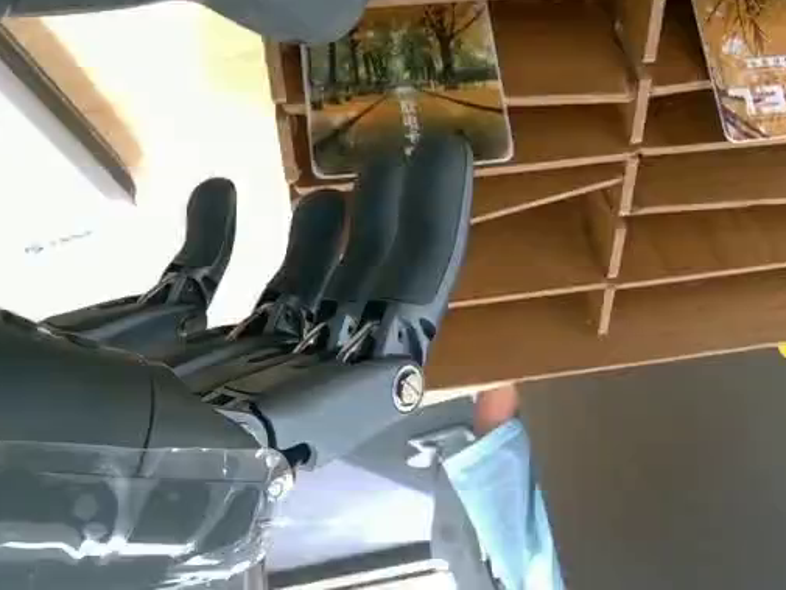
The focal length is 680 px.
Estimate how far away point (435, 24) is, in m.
0.191
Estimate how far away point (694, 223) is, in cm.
25.5
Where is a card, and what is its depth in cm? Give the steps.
Position in the image: (403, 83)
Opposite edges: (307, 97), (500, 79)
Apparent size = sqrt((500 - 307)^2 + (97 - 79)^2) = 194 px
True size: about 5.5 cm
Distance = focal length * true size / apparent size = 680 * 5.5 / 194 = 19.3 cm
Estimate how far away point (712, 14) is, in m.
0.211
